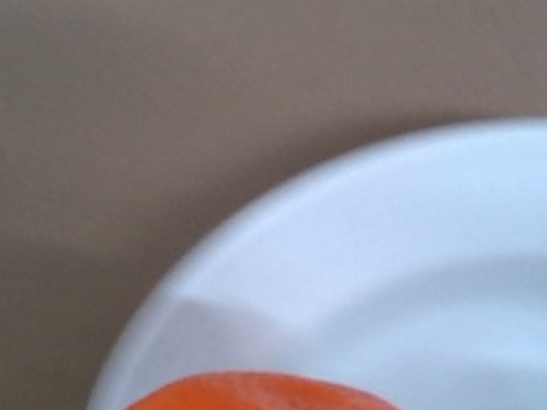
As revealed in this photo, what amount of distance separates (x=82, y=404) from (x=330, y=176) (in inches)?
4.03

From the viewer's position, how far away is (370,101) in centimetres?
20.8

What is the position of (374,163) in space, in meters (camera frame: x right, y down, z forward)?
(0.023, -0.009, 0.186)

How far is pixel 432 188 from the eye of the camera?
18.7 centimetres

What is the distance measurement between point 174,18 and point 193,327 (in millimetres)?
76

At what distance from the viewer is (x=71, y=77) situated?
214 millimetres

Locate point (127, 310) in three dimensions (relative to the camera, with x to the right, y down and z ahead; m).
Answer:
(-0.040, 0.029, 0.226)

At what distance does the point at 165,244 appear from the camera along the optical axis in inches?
8.71

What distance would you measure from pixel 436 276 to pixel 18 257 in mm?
112

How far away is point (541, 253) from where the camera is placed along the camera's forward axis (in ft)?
0.627

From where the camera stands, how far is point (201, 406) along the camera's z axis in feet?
0.396

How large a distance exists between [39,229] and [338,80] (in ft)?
0.289

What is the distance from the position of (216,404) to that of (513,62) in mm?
123

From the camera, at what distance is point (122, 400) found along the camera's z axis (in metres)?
0.194

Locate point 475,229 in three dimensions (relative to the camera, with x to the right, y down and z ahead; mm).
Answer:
(47, 6, 190)

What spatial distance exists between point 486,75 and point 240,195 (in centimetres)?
6.8

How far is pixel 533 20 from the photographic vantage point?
20.0cm

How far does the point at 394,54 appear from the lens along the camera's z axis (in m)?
0.205
